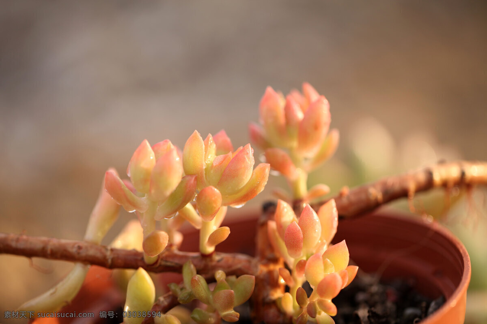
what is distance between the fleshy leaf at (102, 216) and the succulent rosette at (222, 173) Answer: Approximately 0.05 meters
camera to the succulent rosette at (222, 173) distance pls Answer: Approximately 0.16 meters
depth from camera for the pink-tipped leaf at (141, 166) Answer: Approximately 0.16 meters
